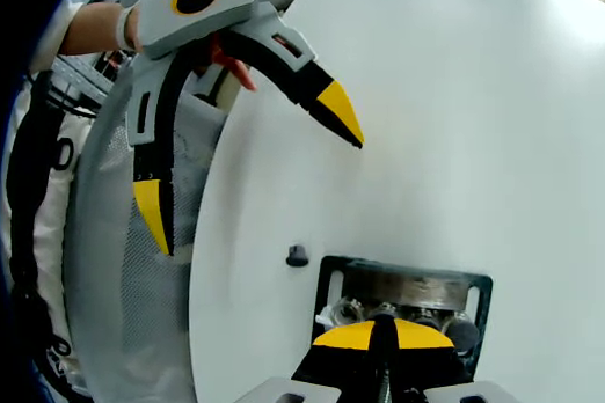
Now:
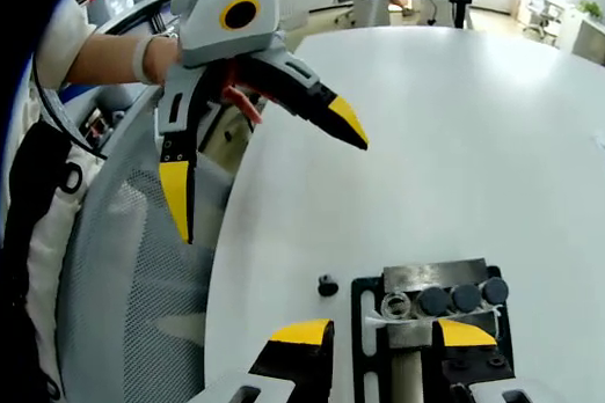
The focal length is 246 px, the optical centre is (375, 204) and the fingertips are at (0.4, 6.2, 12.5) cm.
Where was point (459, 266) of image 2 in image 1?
[434, 286]
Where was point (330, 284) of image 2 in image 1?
[300, 257]
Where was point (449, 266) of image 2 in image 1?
[423, 282]
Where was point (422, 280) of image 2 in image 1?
[388, 291]
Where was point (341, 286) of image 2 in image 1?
[312, 260]
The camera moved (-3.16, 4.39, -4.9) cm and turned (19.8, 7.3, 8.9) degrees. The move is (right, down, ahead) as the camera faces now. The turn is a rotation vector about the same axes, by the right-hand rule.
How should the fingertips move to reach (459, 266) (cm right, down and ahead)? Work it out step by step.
In image 1: (434, 286)
Lens distortion: small
Without the rotation = (434, 286) rotated by (-19.8, -7.3, -8.9) degrees = (431, 383)
Disparity in y = 383 - 266 = 117 px
Pixels from centre = 383 - 204 = 179 px
Depth = (focal length · move down - pixels from centre · move ahead) / disparity = (246 · 4.39 - 179 · (-4.9)) / 117 = (1079.94 - (-877.1)) / 117 = 1957.04 / 117 = 16.7 cm
Right of the camera ≈ 6.1 cm
Down from the camera ≈ 4.5 cm
Offset = (right, down, depth) - fingertips = (6.1, 4.5, 16.7) - (0.4, 6.2, 12.5) = (5.7, -1.7, 4.2) cm
If I closed now, would that point be between the fingertips? no
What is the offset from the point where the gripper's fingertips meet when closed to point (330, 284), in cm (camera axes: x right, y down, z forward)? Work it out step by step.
In image 1: (300, 257)
Lens distortion: small
Without the rotation = (300, 257) rotated by (-19.8, -7.3, -8.9) degrees = (267, 380)
Disparity in y = 380 - 284 = 96 px
Pixels from centre = 380 - 204 = 176 px
Depth = (focal length · move down - pixels from centre · move ahead) / disparity = (246 · 4.39 - 176 · (-4.9)) / 96 = (1079.94 - (-862.4)) / 96 = 1942.34 / 96 = 20.2 cm
Right of the camera ≈ -3.9 cm
Down from the camera ≈ 6.9 cm
Offset = (right, down, depth) - fingertips = (-3.9, 6.9, 20.2) - (0.4, 6.2, 12.5) = (-4.3, 0.7, 7.7) cm
If I closed now, would that point be between the fingertips? no
